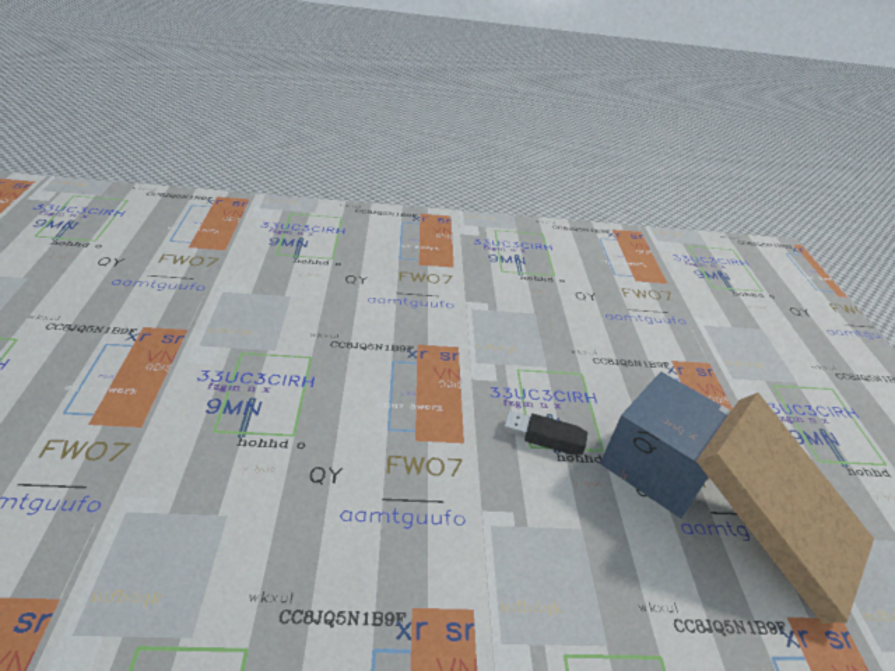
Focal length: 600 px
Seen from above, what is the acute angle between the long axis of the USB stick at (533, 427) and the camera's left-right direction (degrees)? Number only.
16
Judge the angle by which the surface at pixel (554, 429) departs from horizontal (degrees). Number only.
2
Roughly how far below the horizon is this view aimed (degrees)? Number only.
40
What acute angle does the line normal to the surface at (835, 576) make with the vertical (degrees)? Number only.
30
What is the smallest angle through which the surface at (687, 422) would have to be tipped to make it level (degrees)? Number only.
0
